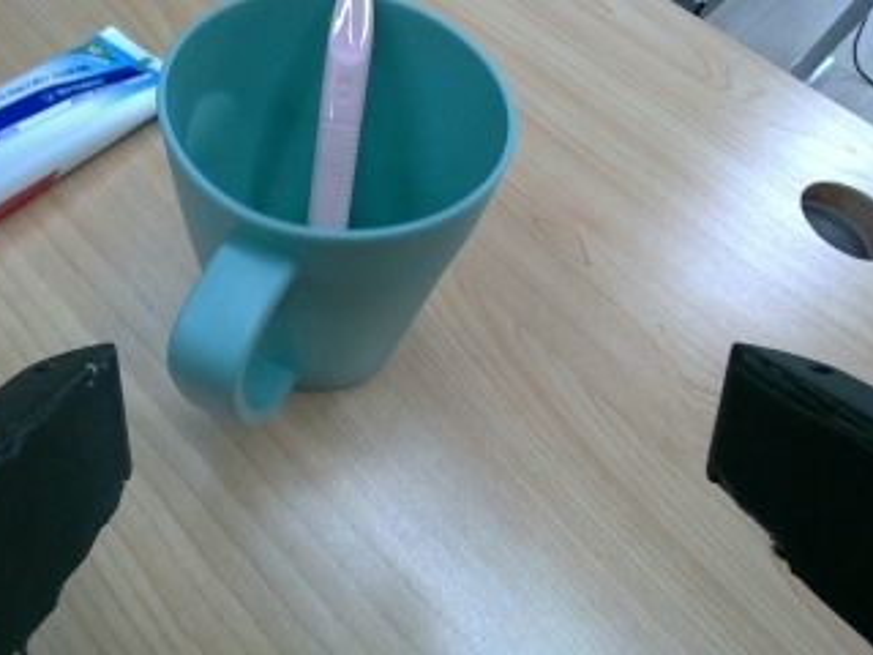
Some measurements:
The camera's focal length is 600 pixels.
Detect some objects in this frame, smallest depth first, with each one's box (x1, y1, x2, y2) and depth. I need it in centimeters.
1. teal cup: [158, 0, 516, 426], 14.9 cm
2. pink toothbrush: [308, 0, 374, 229], 16.2 cm

